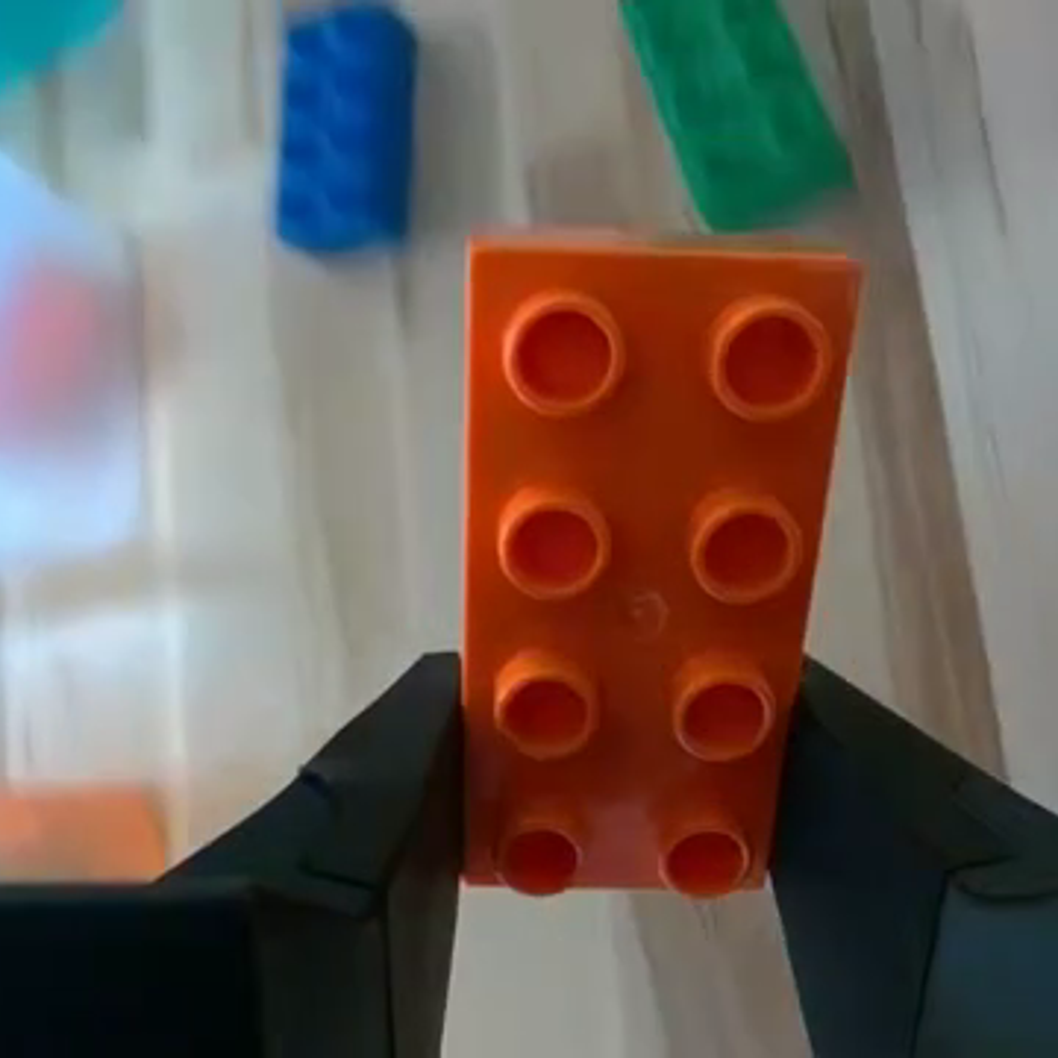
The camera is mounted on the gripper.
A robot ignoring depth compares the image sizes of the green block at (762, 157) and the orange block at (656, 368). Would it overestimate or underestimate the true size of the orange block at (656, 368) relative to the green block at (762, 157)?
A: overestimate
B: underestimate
A
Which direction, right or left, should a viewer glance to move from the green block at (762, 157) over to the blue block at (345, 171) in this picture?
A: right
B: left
B
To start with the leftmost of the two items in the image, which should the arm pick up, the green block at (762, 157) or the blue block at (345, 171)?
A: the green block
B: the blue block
B
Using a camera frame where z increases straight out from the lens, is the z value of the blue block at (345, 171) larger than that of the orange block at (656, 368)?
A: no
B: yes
B
